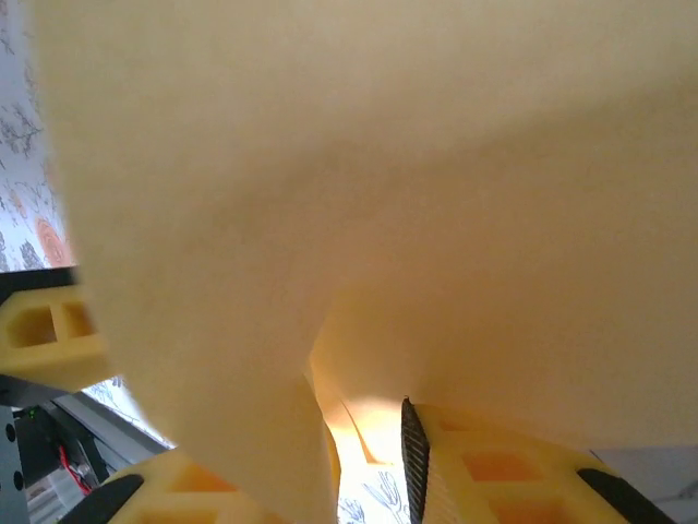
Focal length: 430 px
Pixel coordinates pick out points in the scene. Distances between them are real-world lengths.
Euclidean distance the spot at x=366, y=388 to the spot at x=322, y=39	8 centimeters.
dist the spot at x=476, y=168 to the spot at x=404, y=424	6 centimeters.
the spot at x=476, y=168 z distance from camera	7 centimeters.
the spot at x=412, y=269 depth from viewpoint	9 centimeters.
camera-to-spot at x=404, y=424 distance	9 centimeters.
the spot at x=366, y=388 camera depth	11 centimeters.
